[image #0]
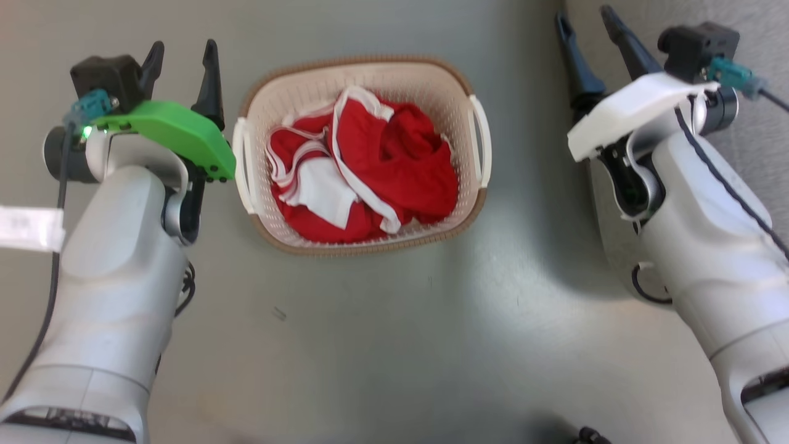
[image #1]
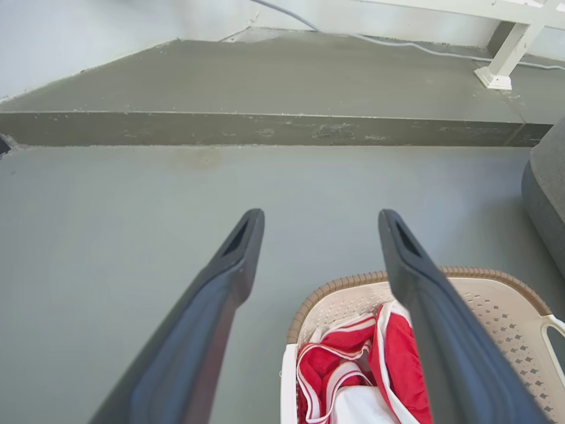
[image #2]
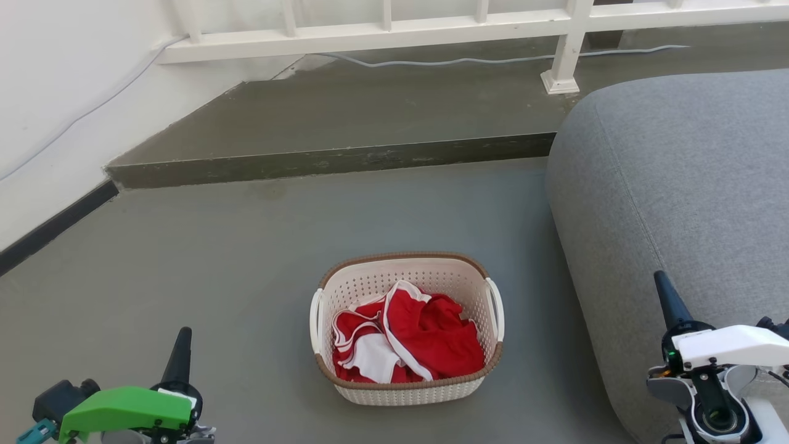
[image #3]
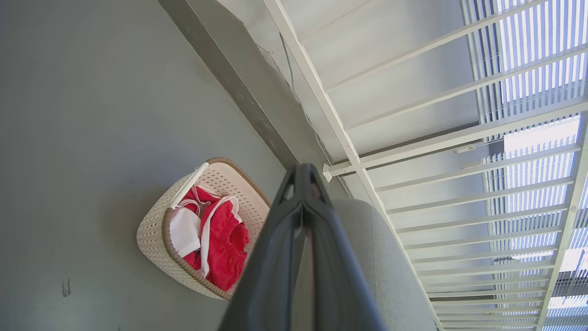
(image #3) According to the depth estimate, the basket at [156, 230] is 35.1 cm from the camera.
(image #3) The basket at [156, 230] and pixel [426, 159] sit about 122.7 cm from each other.
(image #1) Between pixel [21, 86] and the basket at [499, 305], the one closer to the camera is the basket at [499, 305].
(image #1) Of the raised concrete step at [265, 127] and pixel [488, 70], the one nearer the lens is the raised concrete step at [265, 127].
